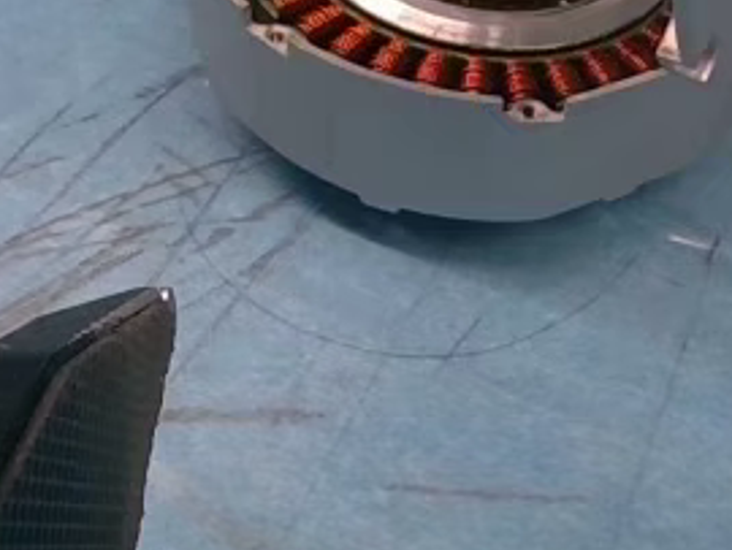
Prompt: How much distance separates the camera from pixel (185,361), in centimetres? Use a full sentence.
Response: The distance from the camera to pixel (185,361) is 15.6 cm.

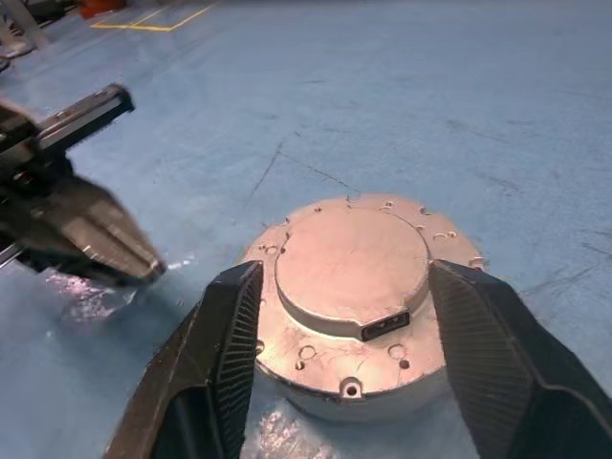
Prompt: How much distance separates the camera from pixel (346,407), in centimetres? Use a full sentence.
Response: The distance from the camera to pixel (346,407) is 12.3 cm.

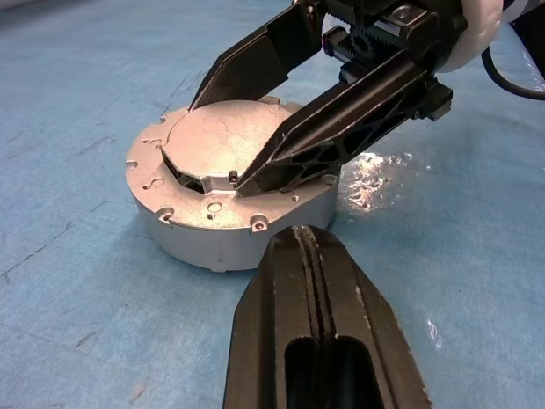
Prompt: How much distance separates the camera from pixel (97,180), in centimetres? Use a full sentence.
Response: The distance from the camera to pixel (97,180) is 19.3 cm.

